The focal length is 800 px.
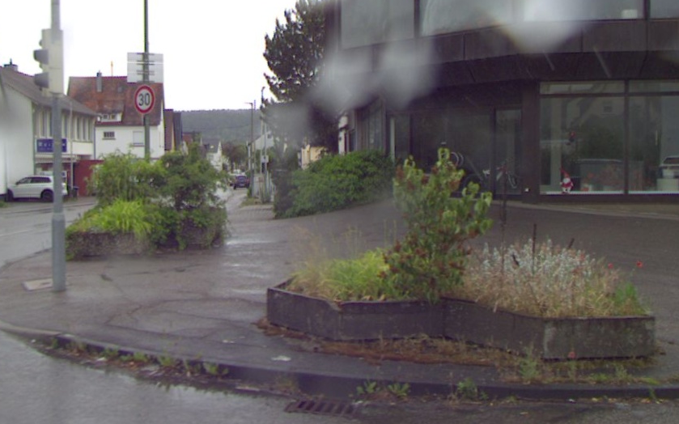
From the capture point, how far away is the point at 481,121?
35.7m

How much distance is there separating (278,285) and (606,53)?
14144 millimetres

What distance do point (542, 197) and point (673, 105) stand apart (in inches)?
623

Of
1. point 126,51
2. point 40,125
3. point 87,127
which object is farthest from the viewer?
point 87,127

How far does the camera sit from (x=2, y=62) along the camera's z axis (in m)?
60.5

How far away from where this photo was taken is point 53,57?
8626 mm

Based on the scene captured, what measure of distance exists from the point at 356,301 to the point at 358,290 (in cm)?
47

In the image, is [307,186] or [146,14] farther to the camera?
[307,186]

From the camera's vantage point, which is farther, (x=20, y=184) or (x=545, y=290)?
(x=20, y=184)

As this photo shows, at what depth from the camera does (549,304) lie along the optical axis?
664cm

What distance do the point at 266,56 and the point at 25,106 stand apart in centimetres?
2554

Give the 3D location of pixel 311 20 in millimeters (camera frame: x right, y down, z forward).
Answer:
(-1155, -7212, 31564)

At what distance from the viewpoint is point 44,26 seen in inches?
359

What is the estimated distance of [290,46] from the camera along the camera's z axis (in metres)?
32.8

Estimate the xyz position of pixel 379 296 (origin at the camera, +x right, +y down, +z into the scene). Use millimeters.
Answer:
(314, 693, 7042)

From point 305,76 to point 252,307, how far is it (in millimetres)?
24894

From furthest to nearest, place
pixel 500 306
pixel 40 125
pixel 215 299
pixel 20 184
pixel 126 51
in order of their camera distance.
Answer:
pixel 40 125 → pixel 20 184 → pixel 126 51 → pixel 215 299 → pixel 500 306

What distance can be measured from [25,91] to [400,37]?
3754cm

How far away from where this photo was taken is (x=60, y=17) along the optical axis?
354 inches

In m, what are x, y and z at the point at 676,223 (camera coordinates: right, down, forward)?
(6.67, 0.21, 17.76)

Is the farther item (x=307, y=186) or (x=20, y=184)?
(x=20, y=184)

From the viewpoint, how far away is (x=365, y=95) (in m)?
25.0

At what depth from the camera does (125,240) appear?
1236 cm
